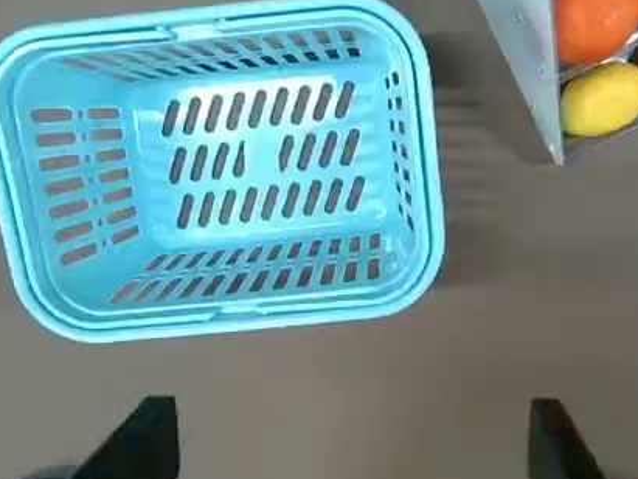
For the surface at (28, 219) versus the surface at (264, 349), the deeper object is the surface at (264, 349).
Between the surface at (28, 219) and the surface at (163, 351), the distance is 23.8 centimetres.
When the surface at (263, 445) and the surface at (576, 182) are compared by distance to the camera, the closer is the surface at (576, 182).
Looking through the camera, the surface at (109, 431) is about 69.1 centimetres away.
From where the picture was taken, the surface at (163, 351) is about 66.5 centimetres away.
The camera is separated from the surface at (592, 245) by 58.8 centimetres.
